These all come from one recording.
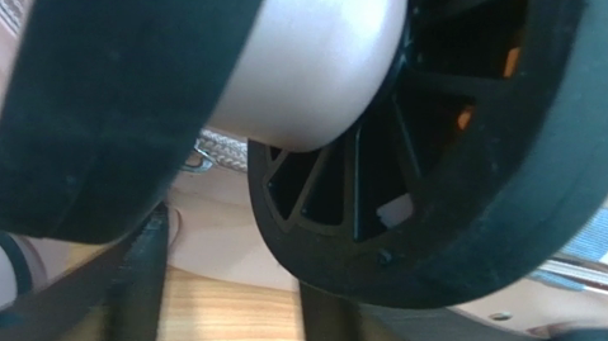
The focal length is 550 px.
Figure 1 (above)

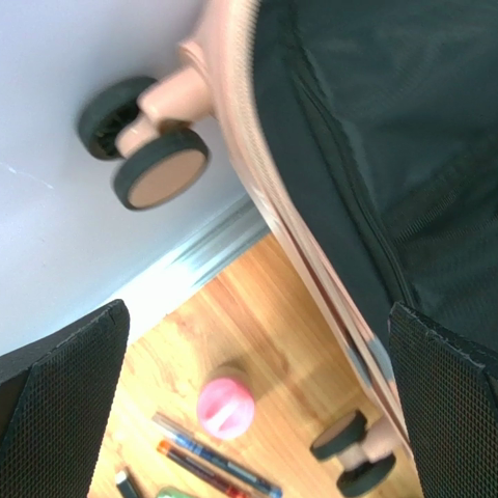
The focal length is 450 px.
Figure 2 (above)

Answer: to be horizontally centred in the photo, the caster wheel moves left.
